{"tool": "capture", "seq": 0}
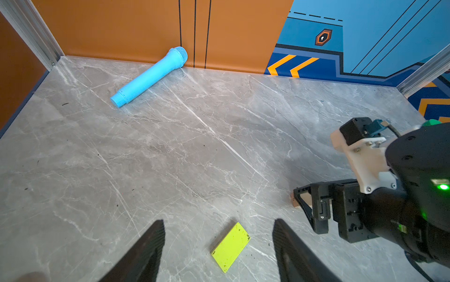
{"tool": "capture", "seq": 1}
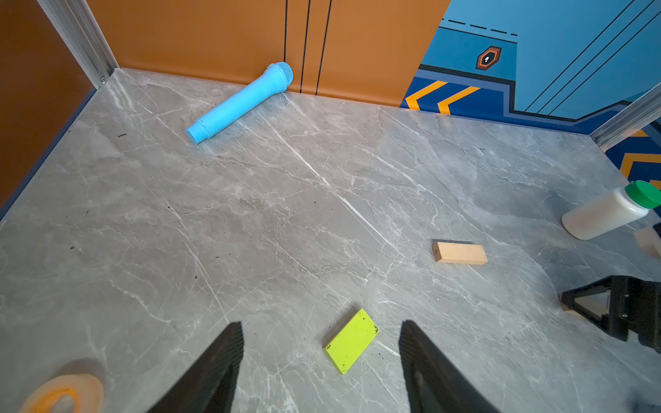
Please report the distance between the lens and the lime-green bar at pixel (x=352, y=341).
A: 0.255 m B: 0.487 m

A: 0.255 m

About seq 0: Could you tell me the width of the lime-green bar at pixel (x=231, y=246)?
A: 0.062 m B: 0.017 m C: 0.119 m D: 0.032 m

D: 0.032 m

